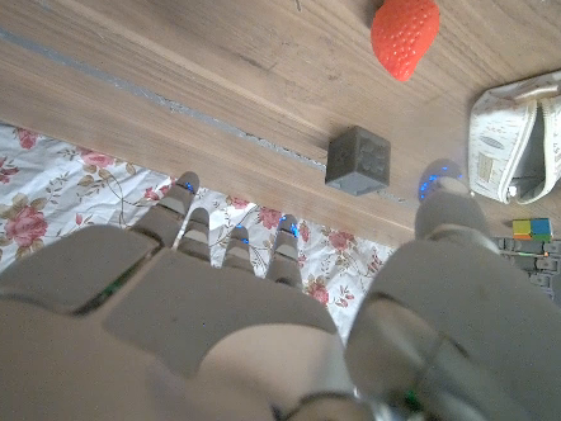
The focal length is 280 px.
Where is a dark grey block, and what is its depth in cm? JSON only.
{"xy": [358, 160], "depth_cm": 31.1}
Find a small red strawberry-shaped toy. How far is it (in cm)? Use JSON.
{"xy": [405, 33], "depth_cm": 16.8}
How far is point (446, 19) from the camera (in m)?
0.192
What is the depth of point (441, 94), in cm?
25.6
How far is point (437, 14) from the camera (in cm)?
17.1
